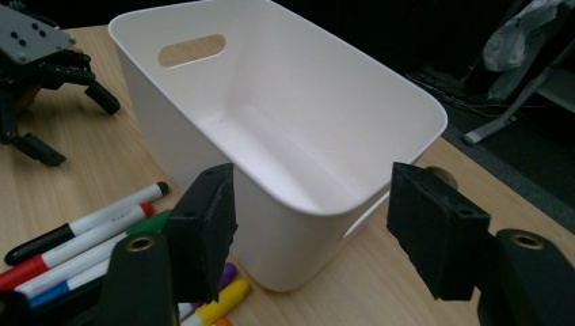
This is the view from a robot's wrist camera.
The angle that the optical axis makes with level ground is 47°.
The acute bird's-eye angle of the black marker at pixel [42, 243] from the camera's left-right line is 42°.
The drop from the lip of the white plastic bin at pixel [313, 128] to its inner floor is 144 mm.
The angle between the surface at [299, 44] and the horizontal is 89°.
